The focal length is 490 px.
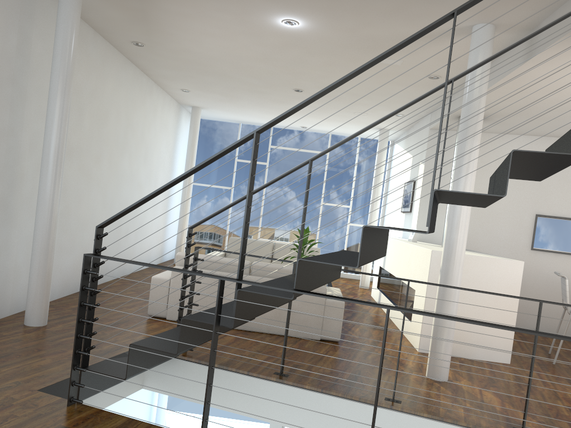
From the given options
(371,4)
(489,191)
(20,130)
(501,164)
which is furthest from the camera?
(20,130)

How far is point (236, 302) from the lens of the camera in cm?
208

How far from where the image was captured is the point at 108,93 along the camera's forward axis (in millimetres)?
4861

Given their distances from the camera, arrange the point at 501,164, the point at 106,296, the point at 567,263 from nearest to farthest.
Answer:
the point at 501,164 → the point at 106,296 → the point at 567,263

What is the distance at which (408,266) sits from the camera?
4774mm

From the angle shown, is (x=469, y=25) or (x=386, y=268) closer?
(x=469, y=25)

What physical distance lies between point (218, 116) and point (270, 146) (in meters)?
1.01

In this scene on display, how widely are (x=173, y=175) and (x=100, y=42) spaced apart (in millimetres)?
3114

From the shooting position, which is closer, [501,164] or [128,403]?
[501,164]

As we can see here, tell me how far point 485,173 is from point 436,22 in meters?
4.29

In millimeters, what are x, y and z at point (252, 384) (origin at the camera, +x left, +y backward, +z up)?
(204, -3038, -967)

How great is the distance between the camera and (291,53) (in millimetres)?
4383

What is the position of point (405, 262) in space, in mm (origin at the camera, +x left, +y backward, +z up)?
(-1196, -4943, -358)

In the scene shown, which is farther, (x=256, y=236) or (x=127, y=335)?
(x=256, y=236)

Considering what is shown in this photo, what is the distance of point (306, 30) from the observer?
12.4ft

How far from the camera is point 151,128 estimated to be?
6284 millimetres

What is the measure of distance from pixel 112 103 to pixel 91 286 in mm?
3181

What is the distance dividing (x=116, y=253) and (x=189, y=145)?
8.05 feet

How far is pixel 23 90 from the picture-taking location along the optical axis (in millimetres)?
3458

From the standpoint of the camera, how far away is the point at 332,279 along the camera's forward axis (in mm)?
2664

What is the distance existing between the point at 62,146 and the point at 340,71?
8.60ft

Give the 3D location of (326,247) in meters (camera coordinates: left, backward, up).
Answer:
(-0.70, -8.49, -0.35)

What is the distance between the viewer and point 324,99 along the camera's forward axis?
5959 mm
